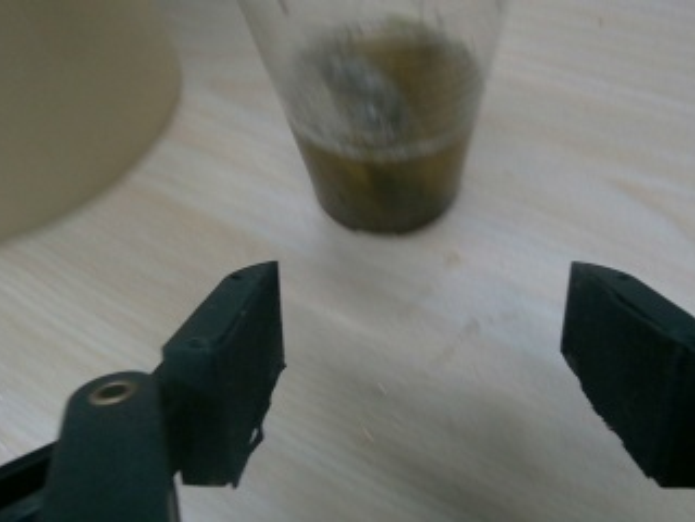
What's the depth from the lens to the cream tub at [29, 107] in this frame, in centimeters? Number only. 14.6
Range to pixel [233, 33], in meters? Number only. 0.213
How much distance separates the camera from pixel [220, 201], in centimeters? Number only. 16.6
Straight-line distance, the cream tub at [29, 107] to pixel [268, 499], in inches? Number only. 5.2
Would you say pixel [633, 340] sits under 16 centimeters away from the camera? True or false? true
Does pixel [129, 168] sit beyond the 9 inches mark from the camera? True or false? false
